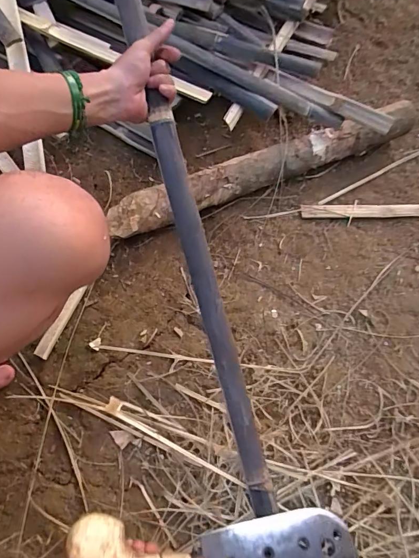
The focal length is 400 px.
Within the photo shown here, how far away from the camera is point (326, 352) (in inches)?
26.43

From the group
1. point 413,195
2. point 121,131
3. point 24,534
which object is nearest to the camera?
point 24,534

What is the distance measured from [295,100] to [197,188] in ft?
0.786

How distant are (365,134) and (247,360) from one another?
461 millimetres

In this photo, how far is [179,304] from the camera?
66.8cm

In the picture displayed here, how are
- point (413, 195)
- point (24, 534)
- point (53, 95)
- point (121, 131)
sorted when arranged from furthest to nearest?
point (413, 195), point (121, 131), point (24, 534), point (53, 95)

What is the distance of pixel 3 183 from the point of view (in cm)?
28.2

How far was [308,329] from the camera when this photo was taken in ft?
2.233

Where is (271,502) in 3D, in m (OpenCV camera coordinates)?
(0.080, 0.311, 0.555)

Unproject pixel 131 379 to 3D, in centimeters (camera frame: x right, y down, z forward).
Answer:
(-12.8, 16.1, 60.7)

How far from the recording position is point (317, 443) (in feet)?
2.002

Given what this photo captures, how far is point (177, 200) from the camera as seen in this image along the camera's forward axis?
55.8cm

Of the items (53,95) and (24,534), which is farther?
(24,534)

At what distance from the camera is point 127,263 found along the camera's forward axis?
675mm

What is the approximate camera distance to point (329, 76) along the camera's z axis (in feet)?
2.946

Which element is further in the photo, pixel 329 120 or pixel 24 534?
pixel 329 120

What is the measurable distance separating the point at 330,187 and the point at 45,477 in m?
0.700

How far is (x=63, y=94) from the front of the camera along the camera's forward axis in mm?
442

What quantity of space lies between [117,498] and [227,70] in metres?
0.732

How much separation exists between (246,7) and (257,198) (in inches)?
14.69

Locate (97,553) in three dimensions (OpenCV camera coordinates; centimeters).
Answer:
(-13.4, 32.6, 44.2)

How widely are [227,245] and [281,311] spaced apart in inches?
5.79

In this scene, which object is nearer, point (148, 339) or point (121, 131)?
point (148, 339)
